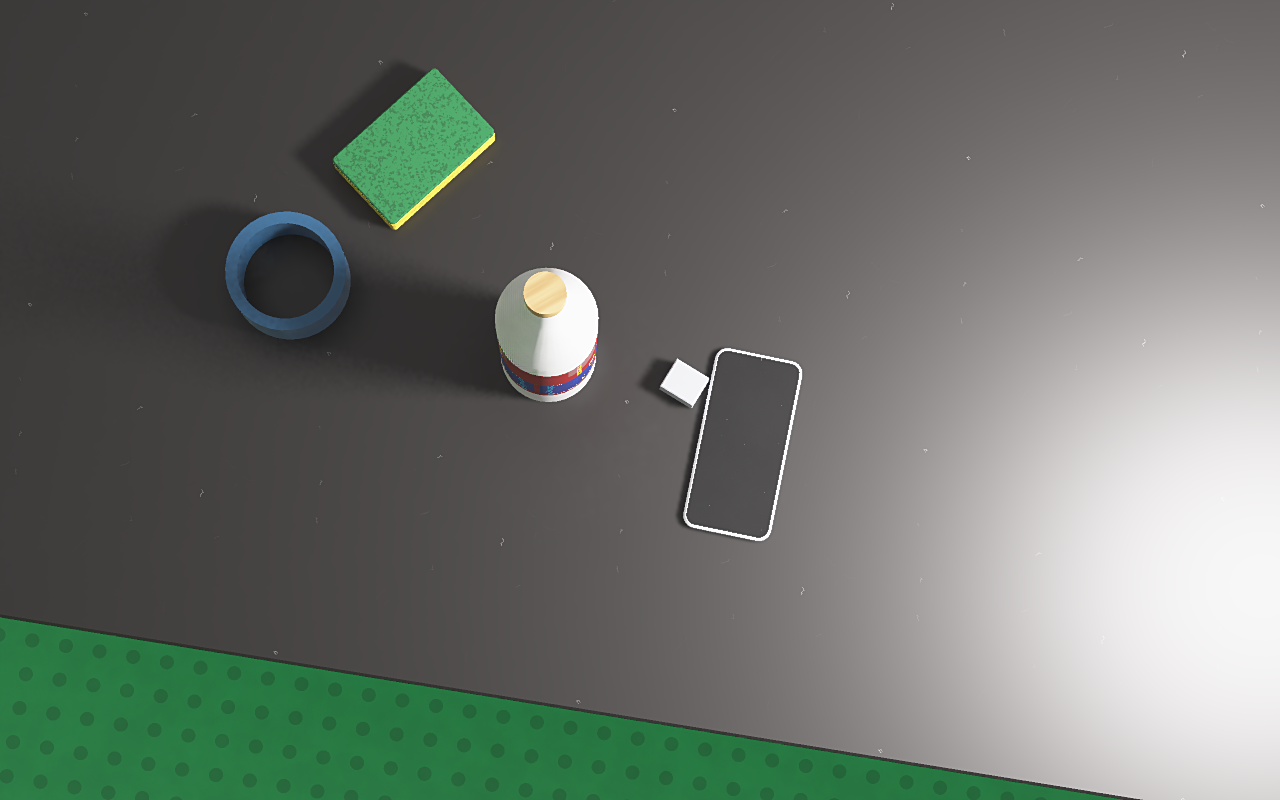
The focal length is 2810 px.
How far away from the viewer does the phone at <742, 444> sit?
1) 0.47 m 2) 1.03 m 3) 4.85 m 4) 2.23 m
Answer:
4
From the camera's viewpoint, is the spot at pixel <397, 694> closer in than the bottle at <547, 334>?
1) Yes 2) No
Answer:
2
From this vantage point, how far off is the spot at pixel <703, 454>?
1) 4.15 m 2) 2.23 m 3) 7.70 m
Answer:
2
Estimate the real-world distance between the phone at <742, 444> and the block at <684, 383>.
1) 0.17 m 2) 0.07 m 3) 0.11 m 4) 0.27 m
Answer:
2
Would you say the sponge at <414, 148> lies more than 1 m from where the camera is?
1) No 2) Yes
Answer:
2
In this picture, how far from the camera is the block at <684, 383>?
1) 0.87 m 2) 1.39 m 3) 2.23 m
Answer:
3
How far from the camera would you say the spot at pixel <300, 95> is?
1) 2.27 m 2) 1.42 m
Answer:
1
How far away from the viewer does the spot at pixel <371, 178> sit?
1) 1.36 m 2) 3.66 m 3) 2.23 m
Answer:
3
